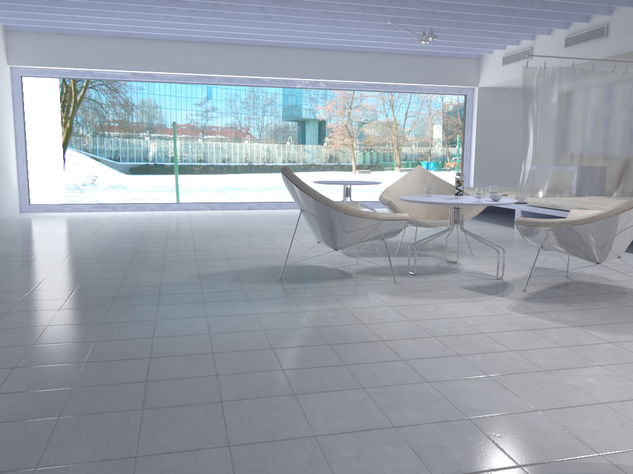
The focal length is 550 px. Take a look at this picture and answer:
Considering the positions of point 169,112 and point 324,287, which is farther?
point 169,112

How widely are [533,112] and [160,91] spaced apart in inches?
246

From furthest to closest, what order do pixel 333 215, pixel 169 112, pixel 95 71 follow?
1. pixel 169 112
2. pixel 95 71
3. pixel 333 215

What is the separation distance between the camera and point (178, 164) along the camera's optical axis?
976cm

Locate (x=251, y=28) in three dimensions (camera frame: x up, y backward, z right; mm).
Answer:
(2787, -7322, -871)

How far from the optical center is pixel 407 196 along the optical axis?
4.09 meters

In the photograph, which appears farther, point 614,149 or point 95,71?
point 95,71

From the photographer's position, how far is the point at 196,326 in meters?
2.65

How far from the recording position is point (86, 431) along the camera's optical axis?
5.34 feet

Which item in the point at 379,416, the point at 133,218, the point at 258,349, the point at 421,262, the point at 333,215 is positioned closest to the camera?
the point at 379,416

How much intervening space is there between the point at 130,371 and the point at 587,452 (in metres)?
1.57

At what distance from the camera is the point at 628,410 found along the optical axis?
1798mm

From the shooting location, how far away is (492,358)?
226cm

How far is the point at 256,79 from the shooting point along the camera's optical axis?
27.2ft

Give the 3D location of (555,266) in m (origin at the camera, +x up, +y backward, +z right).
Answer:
(-0.23, -4.25, 1.85)

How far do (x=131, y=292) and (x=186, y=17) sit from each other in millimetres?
4674

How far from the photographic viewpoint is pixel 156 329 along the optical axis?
8.51 feet

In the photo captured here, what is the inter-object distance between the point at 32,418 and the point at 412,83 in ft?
26.3

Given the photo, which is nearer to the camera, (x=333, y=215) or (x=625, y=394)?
(x=625, y=394)

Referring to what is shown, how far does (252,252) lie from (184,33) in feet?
13.8

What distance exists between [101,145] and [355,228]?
730 cm

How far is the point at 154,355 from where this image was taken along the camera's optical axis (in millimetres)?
2256

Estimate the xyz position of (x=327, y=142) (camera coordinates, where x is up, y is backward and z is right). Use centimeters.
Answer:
(179, -1035, 22)
